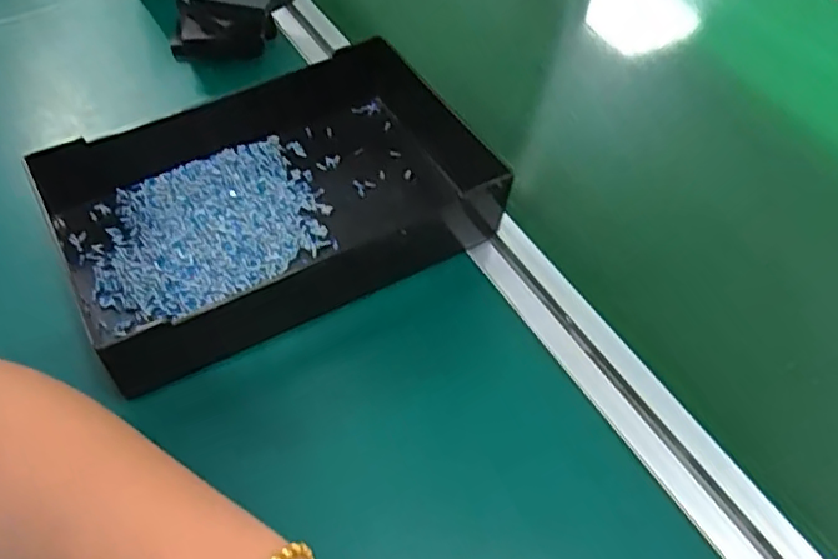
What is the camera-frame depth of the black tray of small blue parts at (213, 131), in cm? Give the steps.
Opposite edges: (91, 332), (512, 174)
Actual span across the view ≈ 28.8 cm
Span in the image = √((512 - 91)² + (332 - 174)²) = 450 px
Focal length ≈ 720 px
Depth = focal length · actual span / span in the image = 720 · 28.8 / 450 = 46.1 cm
